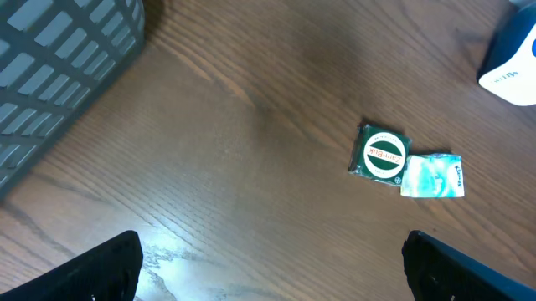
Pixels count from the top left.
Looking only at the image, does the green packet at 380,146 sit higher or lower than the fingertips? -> higher
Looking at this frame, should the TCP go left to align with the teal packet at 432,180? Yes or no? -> no
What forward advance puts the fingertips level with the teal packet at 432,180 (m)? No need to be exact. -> 0.21 m
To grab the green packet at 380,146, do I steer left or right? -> right
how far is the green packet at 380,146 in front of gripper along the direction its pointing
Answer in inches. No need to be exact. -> 9 in
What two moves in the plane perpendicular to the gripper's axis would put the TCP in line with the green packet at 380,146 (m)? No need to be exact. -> right by 0.14 m and down by 0.07 m
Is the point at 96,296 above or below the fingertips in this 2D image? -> below
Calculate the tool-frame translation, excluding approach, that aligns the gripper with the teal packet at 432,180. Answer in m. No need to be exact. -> right by 0.20 m and down by 0.11 m
